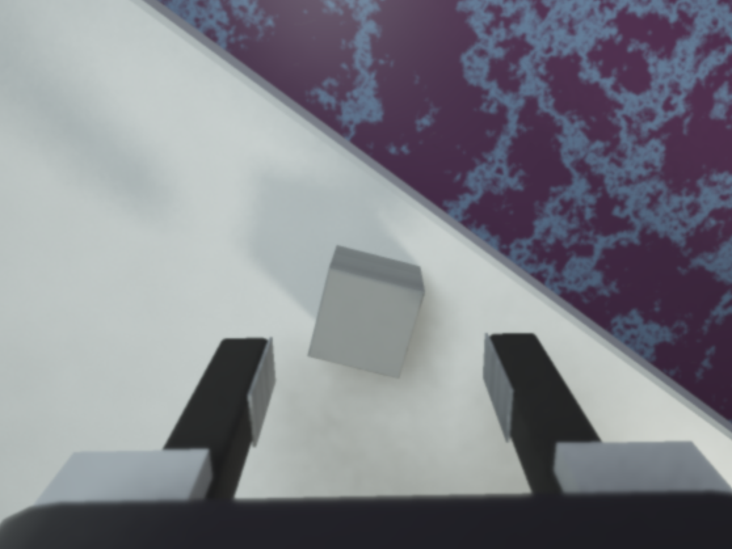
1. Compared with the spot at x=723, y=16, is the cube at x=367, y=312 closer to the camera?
Yes.
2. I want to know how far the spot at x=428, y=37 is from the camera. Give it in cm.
76.3
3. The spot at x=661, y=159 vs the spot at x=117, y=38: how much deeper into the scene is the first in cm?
61.5
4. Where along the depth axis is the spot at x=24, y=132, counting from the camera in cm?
18.9
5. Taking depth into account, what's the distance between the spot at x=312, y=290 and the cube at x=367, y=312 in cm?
3.4
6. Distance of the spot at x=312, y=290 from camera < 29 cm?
Yes.
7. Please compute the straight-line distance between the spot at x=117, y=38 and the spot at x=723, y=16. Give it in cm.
80.2
